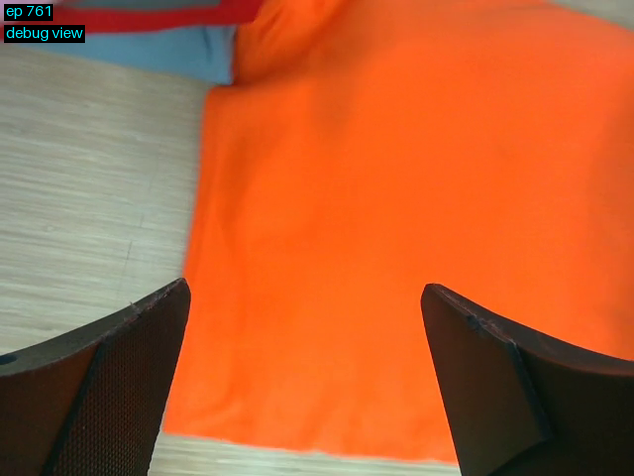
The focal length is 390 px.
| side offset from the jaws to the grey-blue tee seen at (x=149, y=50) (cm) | 11 to the left |
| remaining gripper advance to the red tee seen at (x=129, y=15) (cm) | 16 |
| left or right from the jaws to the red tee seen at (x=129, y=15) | left |
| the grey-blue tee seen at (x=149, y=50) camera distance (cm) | 26 |
